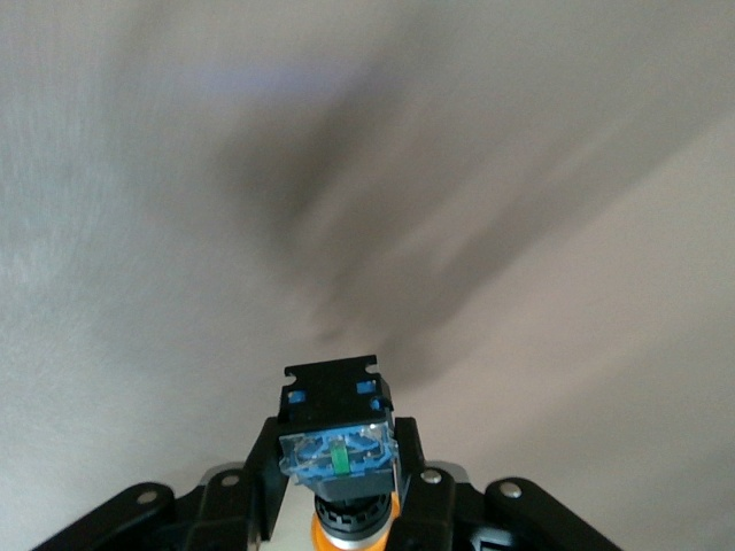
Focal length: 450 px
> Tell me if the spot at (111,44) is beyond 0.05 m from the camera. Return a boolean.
true
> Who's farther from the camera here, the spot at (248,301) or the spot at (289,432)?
the spot at (248,301)
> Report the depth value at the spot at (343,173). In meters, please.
around 0.146 m
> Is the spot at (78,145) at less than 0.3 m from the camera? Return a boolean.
true
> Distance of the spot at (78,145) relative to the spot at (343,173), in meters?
around 0.078 m
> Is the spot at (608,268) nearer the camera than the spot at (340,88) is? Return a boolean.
false
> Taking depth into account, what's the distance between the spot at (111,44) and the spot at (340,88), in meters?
around 0.060 m
